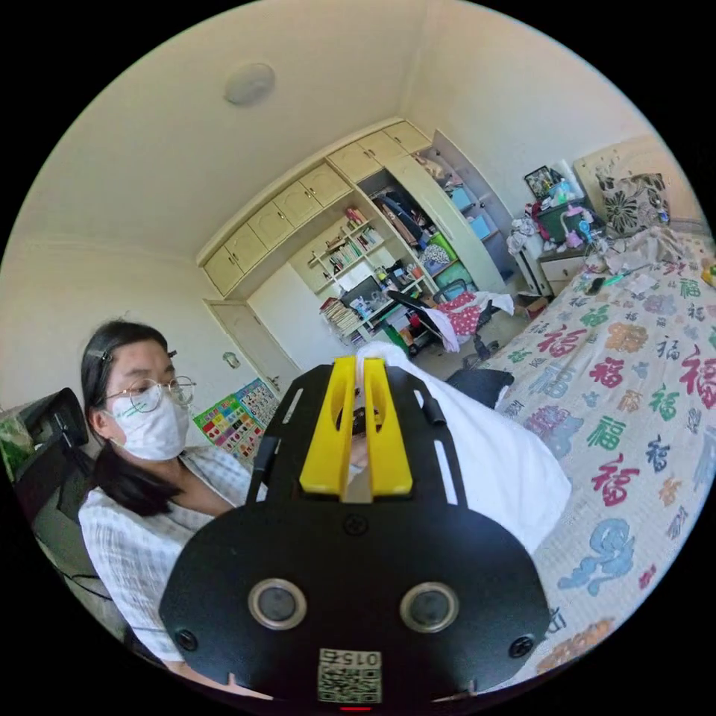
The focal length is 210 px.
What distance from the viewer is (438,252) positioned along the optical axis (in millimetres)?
1953

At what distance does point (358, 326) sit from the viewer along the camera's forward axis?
7.047 ft

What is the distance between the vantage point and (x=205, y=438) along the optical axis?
96.7cm

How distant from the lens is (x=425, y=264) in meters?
2.008

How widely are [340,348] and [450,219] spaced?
2.042 metres

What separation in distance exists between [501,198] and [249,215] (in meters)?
2.684

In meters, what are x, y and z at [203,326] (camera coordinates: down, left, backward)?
(-0.330, 1.361, -1.510)

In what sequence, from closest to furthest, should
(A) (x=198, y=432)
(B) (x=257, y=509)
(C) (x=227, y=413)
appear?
(B) (x=257, y=509) < (A) (x=198, y=432) < (C) (x=227, y=413)

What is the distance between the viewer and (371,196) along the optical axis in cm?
198.5

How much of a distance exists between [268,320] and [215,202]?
159.9 centimetres

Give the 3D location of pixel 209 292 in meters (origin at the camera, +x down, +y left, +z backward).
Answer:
(-0.773, 1.630, -1.853)

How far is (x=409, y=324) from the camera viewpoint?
2.437m

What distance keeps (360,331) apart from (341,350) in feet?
1.980

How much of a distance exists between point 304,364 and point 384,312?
131.1cm

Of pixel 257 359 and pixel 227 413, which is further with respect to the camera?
pixel 257 359

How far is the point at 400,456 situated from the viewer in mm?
67

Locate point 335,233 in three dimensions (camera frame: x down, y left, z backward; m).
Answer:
(-1.656, 0.303, -2.349)

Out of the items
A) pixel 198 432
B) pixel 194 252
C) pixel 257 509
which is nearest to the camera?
pixel 257 509

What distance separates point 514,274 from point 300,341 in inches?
115.87

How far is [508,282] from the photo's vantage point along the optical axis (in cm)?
205.8

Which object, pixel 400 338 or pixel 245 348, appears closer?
pixel 245 348

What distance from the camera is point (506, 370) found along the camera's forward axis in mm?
688

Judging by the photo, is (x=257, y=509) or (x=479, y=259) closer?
(x=257, y=509)
